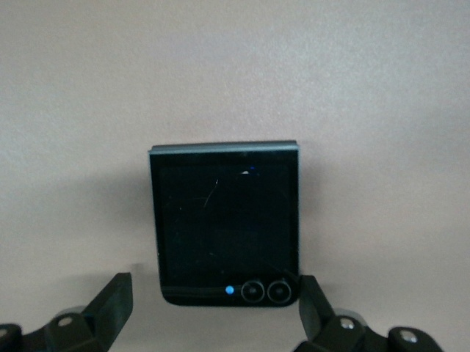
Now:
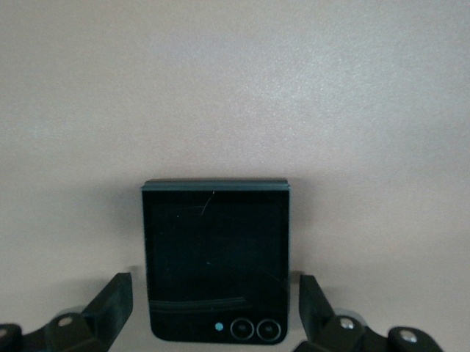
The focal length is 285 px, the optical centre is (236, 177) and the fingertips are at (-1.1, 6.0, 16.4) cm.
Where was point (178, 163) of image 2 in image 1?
[183, 138]
